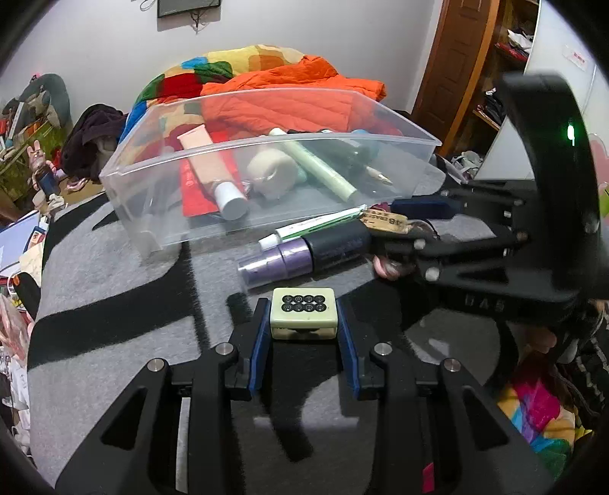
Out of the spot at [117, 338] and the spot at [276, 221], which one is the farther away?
spot at [276, 221]
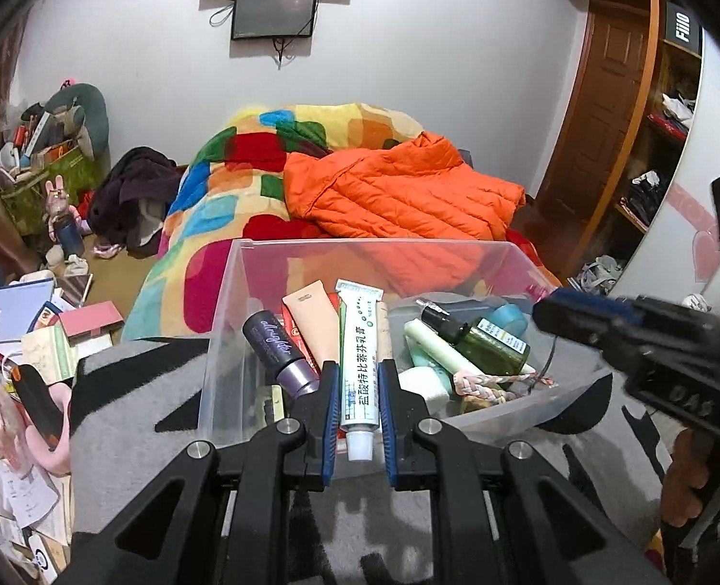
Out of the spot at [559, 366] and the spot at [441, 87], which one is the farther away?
spot at [441, 87]
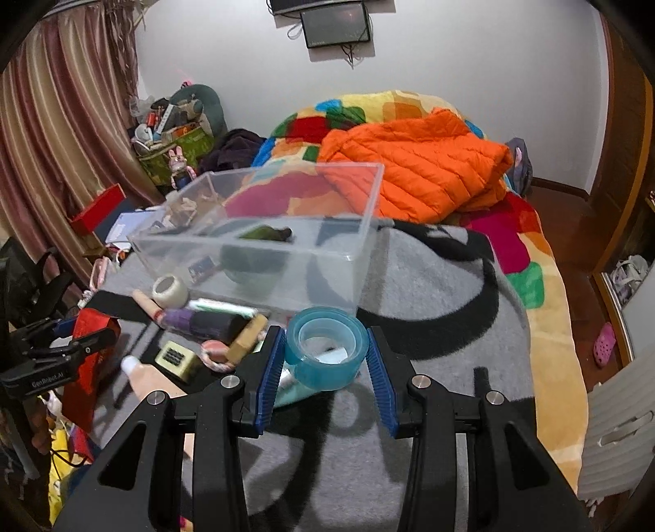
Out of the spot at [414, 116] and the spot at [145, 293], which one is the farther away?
spot at [414, 116]
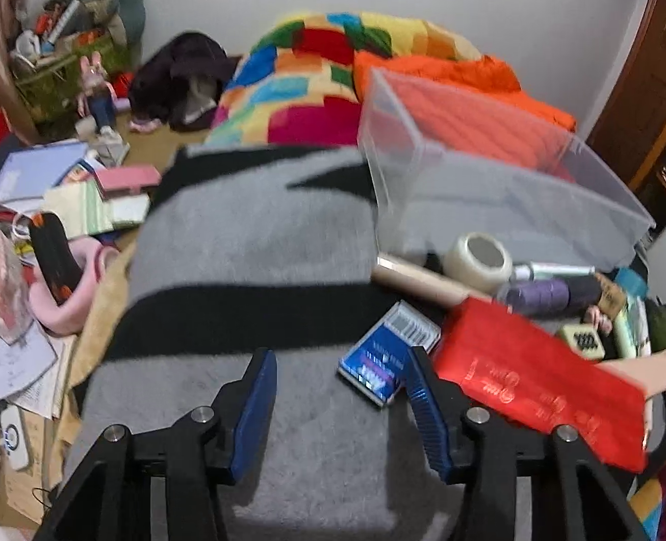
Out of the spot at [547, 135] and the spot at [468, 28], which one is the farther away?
spot at [468, 28]
